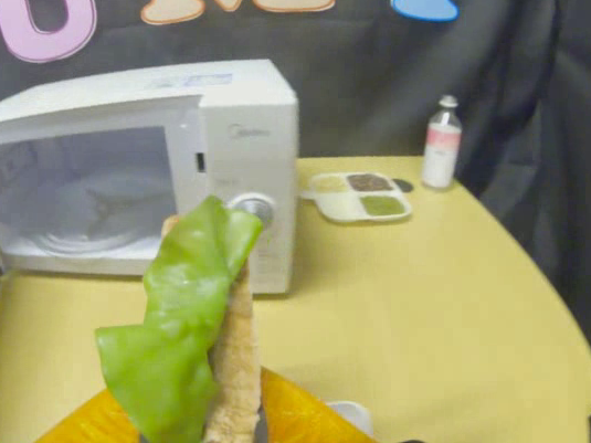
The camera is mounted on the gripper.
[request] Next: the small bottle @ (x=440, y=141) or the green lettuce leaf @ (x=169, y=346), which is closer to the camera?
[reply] green lettuce leaf
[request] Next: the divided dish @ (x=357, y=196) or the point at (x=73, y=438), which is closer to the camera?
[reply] point at (x=73, y=438)
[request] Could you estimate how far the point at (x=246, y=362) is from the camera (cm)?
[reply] 10.7
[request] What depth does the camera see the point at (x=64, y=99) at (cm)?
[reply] 31.1
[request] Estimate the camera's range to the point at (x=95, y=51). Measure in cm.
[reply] 52.7
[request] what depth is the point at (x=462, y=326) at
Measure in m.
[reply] 0.383
